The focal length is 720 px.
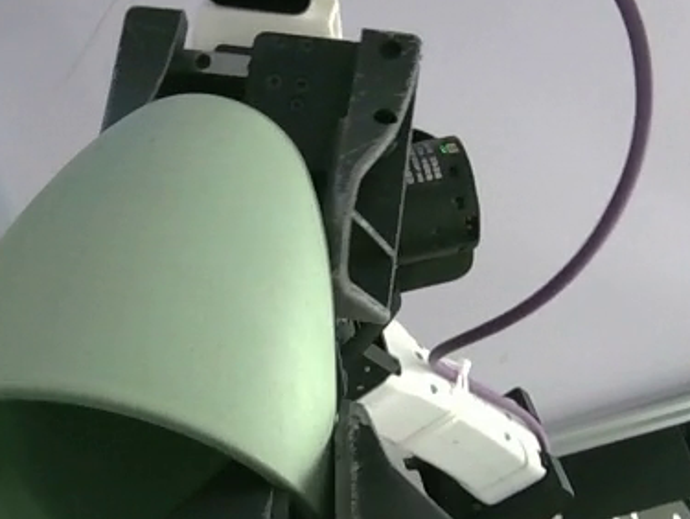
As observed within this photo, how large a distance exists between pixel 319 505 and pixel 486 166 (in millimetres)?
704

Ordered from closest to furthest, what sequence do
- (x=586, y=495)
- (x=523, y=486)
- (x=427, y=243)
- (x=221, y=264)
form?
1. (x=221, y=264)
2. (x=427, y=243)
3. (x=523, y=486)
4. (x=586, y=495)

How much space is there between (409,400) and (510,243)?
0.413 metres

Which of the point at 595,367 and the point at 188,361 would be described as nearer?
the point at 188,361

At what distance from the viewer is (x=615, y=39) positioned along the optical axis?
0.723 metres

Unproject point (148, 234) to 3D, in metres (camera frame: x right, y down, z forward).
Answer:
(-0.033, -0.004, 0.119)

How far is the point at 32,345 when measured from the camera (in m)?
0.095

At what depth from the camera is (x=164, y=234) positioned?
12.0 centimetres

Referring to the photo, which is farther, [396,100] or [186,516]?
[396,100]

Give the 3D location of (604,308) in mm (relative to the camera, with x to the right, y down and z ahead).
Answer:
(297, 57, 837)

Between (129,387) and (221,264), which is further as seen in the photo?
(221,264)

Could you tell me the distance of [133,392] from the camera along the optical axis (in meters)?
0.092

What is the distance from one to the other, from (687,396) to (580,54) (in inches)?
17.19

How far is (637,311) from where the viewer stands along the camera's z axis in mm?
841

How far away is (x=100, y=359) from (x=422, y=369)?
0.359 meters

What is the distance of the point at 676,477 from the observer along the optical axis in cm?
101.2

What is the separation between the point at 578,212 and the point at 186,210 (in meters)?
0.719

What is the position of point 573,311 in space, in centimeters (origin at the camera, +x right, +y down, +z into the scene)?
(26.1, 6.1, 83.6)

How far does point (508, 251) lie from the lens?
0.802 meters

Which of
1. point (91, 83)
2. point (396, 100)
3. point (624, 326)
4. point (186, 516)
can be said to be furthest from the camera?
point (624, 326)

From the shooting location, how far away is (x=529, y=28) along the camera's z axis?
715 millimetres

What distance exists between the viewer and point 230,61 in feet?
0.898

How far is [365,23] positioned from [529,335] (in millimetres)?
394
